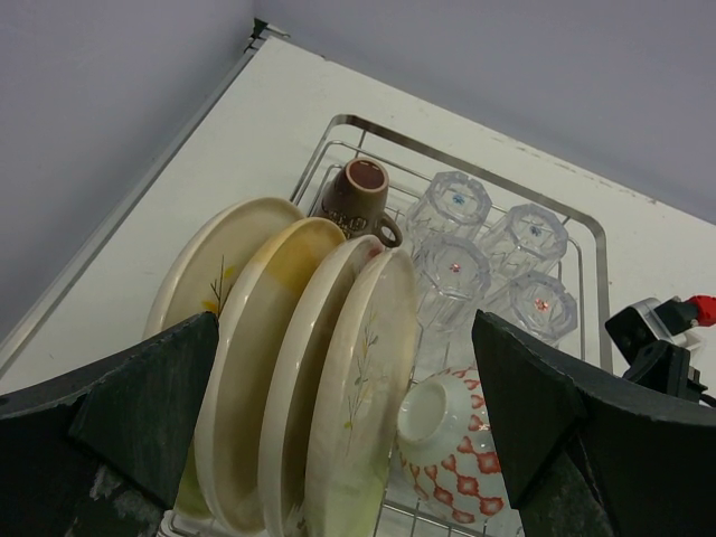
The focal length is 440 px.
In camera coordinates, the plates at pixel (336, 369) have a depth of 20.8 centimeters.
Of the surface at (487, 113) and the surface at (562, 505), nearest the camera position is the surface at (562, 505).
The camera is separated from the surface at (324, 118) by 59.4 centimeters.
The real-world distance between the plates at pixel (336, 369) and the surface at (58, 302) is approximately 31.7 centimeters.
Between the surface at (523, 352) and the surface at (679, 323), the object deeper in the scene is the surface at (679, 323).
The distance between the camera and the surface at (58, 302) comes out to 38.6 centimeters.
